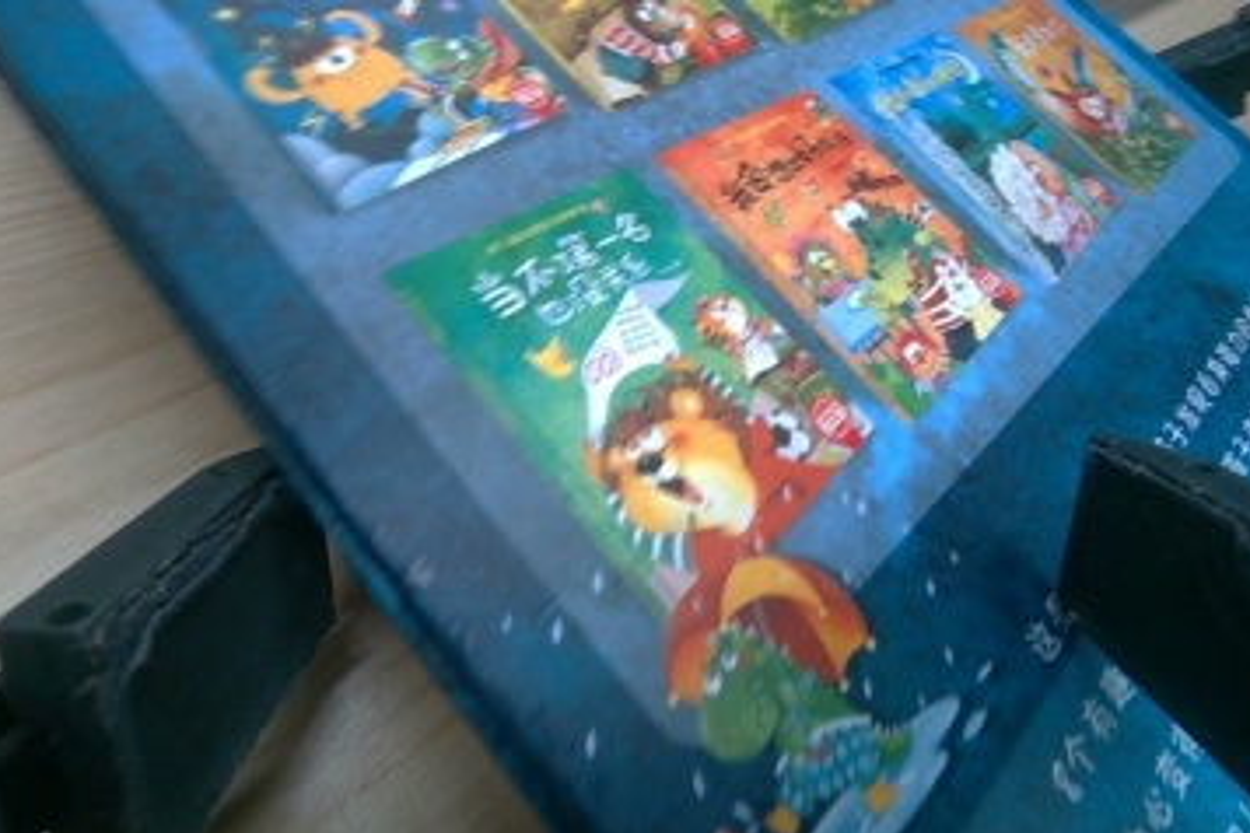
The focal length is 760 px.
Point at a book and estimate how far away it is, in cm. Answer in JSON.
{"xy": [863, 253], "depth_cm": 10.3}
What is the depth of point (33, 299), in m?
0.117
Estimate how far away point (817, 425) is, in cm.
8.7
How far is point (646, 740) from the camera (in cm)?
6.7
